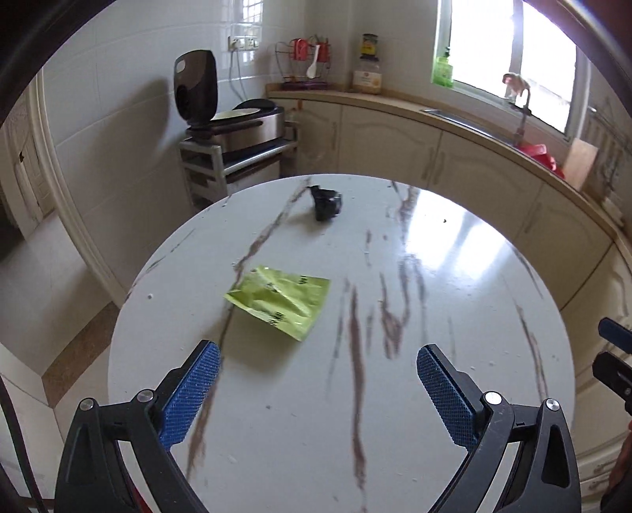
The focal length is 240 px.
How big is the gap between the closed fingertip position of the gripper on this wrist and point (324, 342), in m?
0.071

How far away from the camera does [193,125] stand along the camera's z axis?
667 mm

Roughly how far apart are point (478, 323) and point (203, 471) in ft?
0.901

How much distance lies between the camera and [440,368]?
85mm

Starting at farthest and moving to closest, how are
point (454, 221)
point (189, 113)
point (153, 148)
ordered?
1. point (153, 148)
2. point (189, 113)
3. point (454, 221)

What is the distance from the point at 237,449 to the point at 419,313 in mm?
194

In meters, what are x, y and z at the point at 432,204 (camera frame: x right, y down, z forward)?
(0.192, -0.119, 0.366)

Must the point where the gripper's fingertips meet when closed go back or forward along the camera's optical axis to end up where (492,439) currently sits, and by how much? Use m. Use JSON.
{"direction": "back", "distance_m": 0.086}

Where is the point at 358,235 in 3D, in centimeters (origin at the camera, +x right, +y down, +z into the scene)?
(5.1, -4.9, 29.6)

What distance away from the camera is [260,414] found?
155mm

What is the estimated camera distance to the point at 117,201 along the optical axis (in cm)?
66.1

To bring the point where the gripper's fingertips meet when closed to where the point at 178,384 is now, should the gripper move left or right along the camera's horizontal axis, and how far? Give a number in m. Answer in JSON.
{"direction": "left", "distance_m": 0.050}

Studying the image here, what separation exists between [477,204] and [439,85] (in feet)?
2.573

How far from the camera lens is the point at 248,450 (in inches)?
5.35

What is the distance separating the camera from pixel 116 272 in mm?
775

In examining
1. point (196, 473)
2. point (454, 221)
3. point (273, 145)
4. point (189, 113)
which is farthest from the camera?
point (273, 145)

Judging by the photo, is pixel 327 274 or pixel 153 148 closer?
pixel 327 274

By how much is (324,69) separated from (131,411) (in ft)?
4.818

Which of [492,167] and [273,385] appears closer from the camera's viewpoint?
[273,385]

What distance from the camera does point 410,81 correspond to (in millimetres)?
986

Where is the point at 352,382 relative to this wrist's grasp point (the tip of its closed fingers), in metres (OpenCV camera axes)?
(0.028, 0.046, 0.044)

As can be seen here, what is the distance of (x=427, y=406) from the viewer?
0.158 meters

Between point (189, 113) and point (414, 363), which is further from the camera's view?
point (189, 113)

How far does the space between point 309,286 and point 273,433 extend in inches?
5.00

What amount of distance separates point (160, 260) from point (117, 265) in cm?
79.8

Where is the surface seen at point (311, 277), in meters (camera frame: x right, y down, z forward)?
(-0.004, 0.002, 0.226)

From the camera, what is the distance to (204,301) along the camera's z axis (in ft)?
0.733
